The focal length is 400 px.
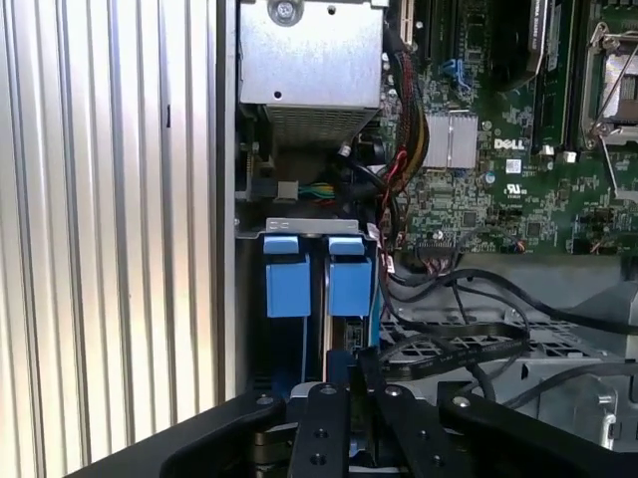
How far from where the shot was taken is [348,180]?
0.27m

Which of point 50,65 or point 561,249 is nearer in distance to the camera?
point 50,65

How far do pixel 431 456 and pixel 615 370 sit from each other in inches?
8.81

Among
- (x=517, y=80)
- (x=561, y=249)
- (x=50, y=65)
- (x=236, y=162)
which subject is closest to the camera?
(x=236, y=162)

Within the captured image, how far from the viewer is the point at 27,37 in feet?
1.00

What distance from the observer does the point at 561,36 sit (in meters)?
0.30

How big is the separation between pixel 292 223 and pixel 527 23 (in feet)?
0.70

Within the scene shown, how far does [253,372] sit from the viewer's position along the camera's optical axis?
264 millimetres

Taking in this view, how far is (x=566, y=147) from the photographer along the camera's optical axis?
32.2cm

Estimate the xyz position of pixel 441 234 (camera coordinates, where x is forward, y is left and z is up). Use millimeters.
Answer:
(335, -104, 8)

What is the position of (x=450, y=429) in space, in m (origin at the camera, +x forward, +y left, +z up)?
(0.094, -0.032, -0.045)

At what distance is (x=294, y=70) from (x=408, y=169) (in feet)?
0.40

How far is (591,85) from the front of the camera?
0.33 m

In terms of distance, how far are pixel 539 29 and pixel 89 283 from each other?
1.252 ft

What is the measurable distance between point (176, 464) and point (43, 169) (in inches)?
12.62

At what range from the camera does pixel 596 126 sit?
331 millimetres

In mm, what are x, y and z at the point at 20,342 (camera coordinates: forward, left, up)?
(322, 246, -81)

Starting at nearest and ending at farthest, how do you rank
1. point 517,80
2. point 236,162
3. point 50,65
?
point 236,162 → point 517,80 → point 50,65

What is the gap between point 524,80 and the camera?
0.27 metres

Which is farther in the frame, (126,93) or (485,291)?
(485,291)

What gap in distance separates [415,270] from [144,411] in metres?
0.26

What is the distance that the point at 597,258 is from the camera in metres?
0.36

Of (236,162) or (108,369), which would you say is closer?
(236,162)
